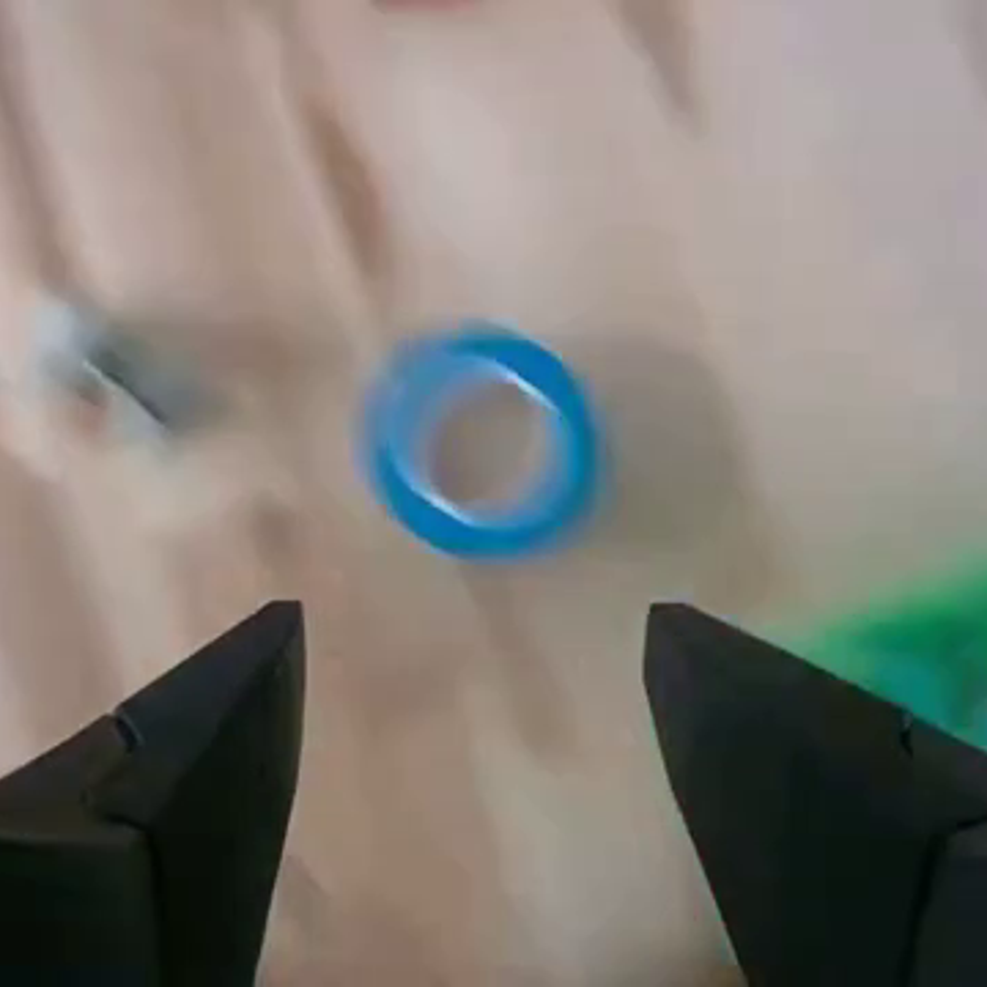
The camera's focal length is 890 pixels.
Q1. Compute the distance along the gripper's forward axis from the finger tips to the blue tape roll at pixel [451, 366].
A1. It's 15.5 centimeters.

